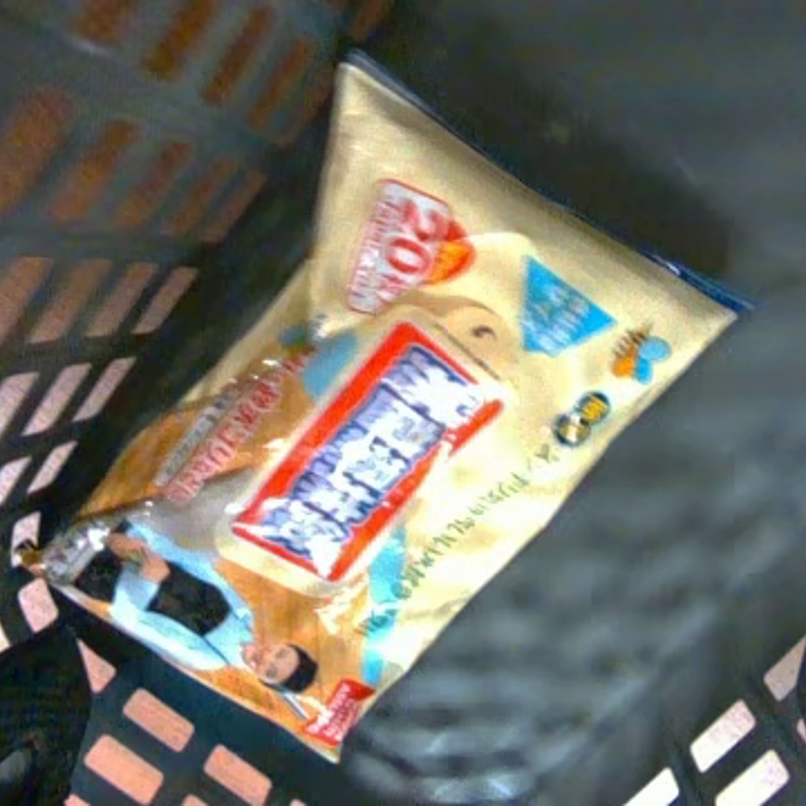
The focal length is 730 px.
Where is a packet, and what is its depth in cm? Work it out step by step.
Position in the image: (305, 516)
Edges: (220, 691), (536, 194)
Size in pixels = √((536 − 220)² + (691 − 194)²) = 589 px
Real size ≈ 18.9 cm
Distance = focal length × real size ÷ size in pixels = 730 × 18.9 ÷ 589 = 23.4 cm
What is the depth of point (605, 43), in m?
0.221
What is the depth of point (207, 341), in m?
0.242
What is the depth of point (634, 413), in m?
0.225
